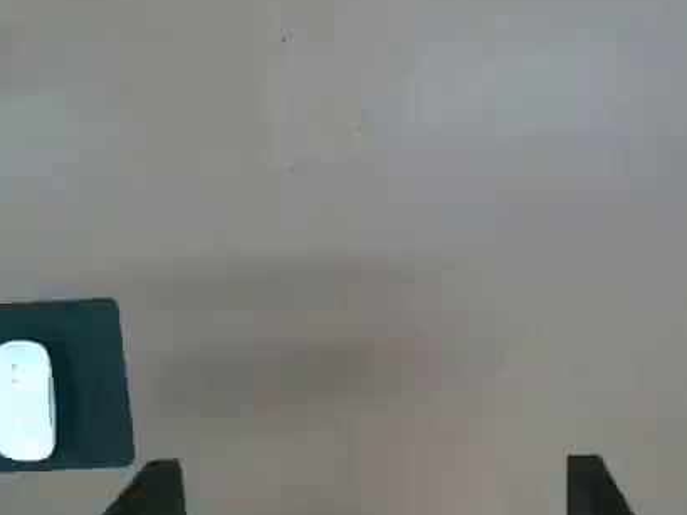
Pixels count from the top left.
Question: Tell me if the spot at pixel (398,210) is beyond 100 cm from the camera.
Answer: no

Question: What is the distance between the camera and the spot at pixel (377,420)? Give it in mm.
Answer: approx. 623 mm

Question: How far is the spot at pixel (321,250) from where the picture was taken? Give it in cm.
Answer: approx. 60.6 cm

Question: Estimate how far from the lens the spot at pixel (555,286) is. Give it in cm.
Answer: approx. 58.6 cm

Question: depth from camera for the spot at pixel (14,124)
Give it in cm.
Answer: approx. 62.3 cm

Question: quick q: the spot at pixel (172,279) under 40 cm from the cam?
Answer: no

